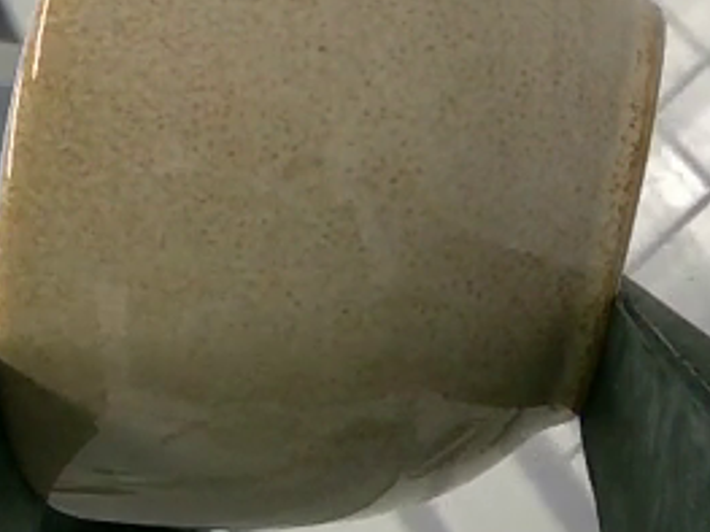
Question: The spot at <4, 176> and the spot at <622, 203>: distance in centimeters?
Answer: It comes to 6.9 cm.

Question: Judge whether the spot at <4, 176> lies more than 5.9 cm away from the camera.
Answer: yes

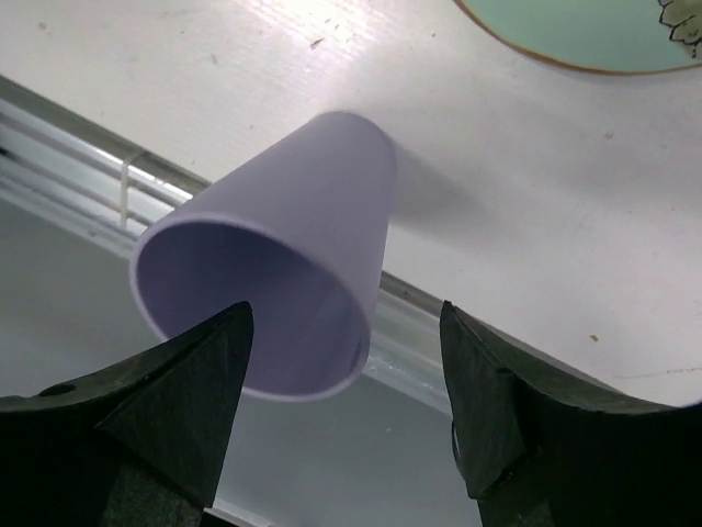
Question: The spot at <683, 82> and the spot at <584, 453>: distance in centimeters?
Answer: It comes to 19.9 cm.

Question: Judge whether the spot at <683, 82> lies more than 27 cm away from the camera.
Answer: no

